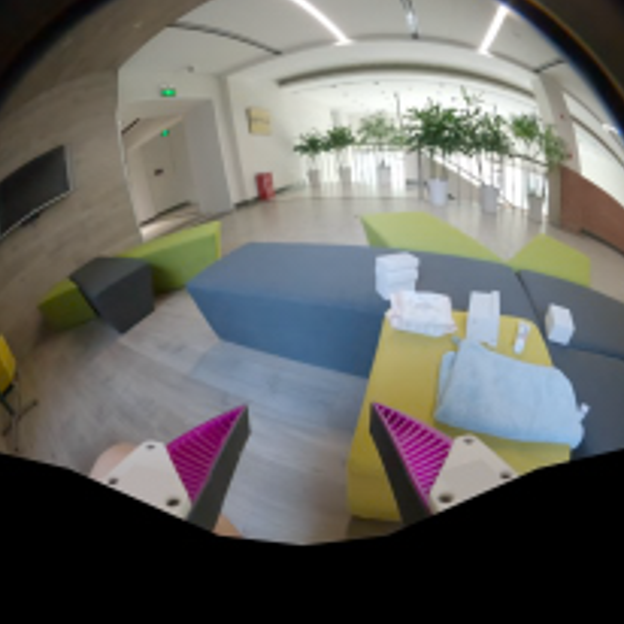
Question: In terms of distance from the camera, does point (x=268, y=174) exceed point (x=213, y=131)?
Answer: yes

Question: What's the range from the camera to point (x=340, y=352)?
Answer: I'd estimate 0.94 m.

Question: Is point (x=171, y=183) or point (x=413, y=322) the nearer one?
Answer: Point (x=413, y=322), by the look of it.

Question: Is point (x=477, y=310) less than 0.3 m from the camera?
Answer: no

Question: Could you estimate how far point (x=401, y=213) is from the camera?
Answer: It's about 1.58 m away.

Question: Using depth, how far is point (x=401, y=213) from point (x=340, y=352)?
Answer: approx 1.13 m

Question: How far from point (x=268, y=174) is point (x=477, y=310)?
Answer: Straight line: 5.56 m.

